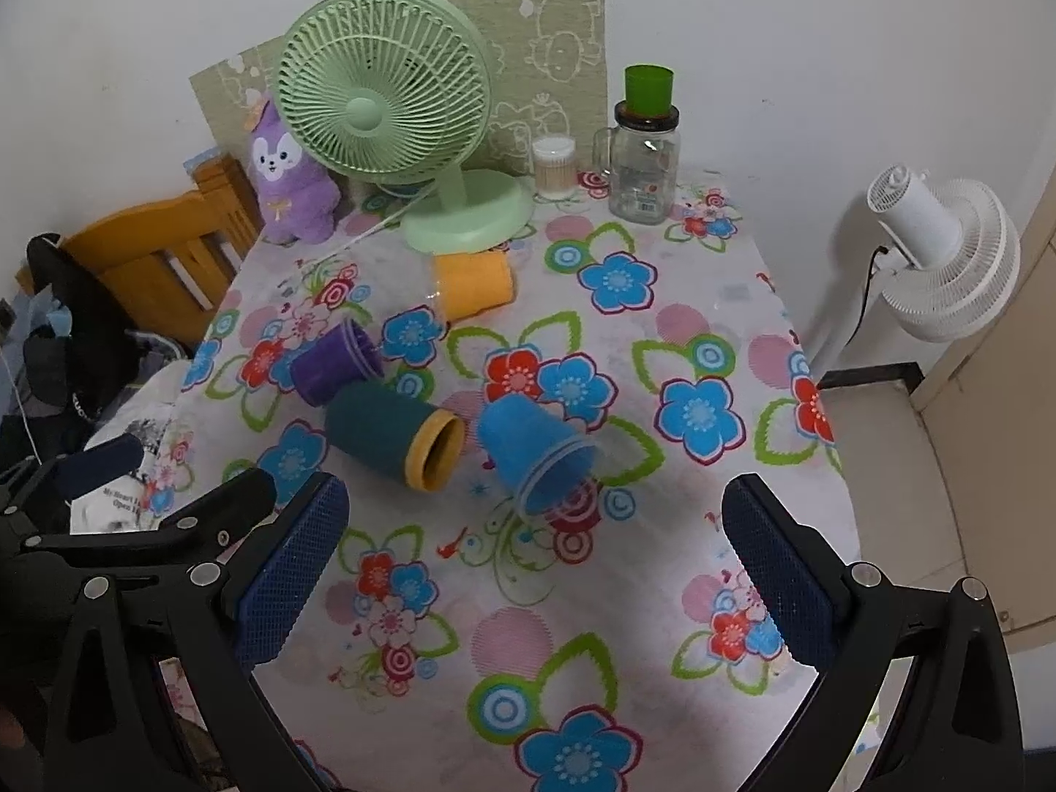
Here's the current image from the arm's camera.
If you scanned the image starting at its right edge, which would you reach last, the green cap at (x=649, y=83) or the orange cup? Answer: the orange cup
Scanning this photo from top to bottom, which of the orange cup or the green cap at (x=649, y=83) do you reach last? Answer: the orange cup
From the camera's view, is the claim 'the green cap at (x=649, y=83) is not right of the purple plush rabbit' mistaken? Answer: yes
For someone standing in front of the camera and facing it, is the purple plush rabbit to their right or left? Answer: right
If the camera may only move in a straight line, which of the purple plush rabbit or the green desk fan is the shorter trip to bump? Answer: the green desk fan
